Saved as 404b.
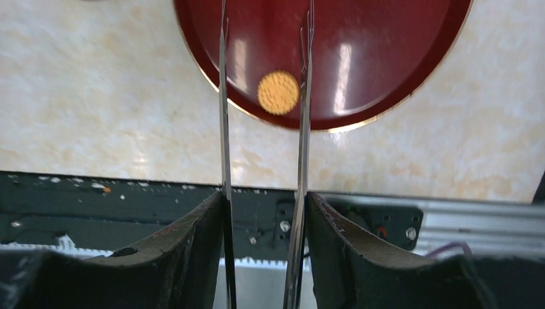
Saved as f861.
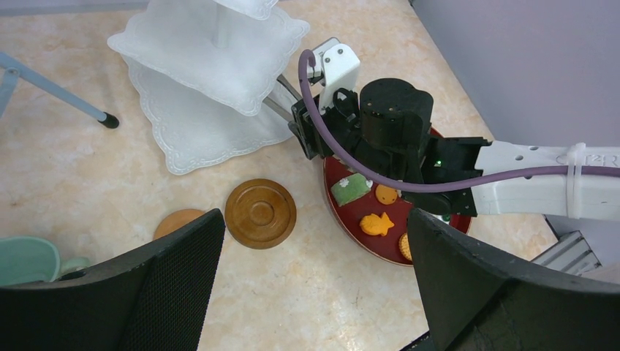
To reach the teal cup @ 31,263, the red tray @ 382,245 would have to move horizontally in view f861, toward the left.
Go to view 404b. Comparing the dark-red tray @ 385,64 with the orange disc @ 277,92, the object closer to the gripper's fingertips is the orange disc.
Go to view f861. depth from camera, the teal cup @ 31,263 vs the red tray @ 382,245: closer
